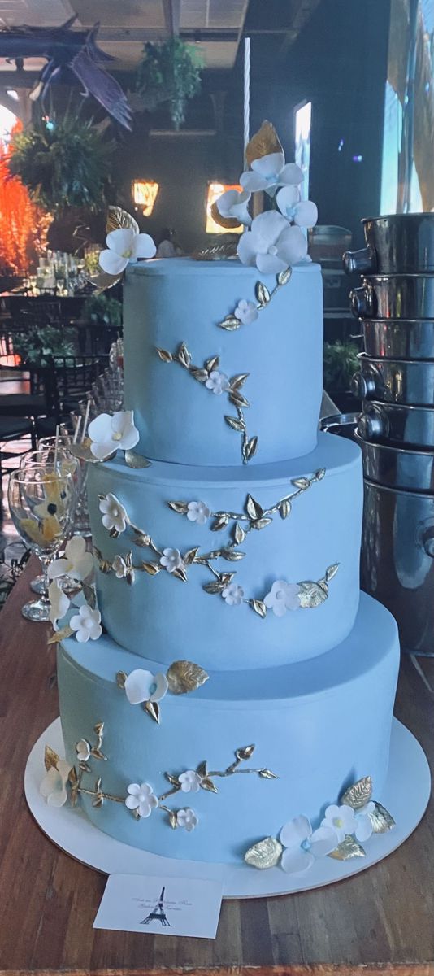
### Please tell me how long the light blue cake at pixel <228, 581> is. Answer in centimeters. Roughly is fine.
Around 45 centimeters, longest side.

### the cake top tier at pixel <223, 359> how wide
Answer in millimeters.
Probably around 165 millimeters.

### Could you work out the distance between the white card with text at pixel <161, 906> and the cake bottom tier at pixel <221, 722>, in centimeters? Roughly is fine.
My estimate is 14 centimeters.

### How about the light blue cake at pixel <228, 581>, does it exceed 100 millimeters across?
Yes.

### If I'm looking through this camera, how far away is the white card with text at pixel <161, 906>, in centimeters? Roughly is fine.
I'd say 83 centimeters.

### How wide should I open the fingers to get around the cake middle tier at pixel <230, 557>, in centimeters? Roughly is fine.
Looks like 20 centimeters.

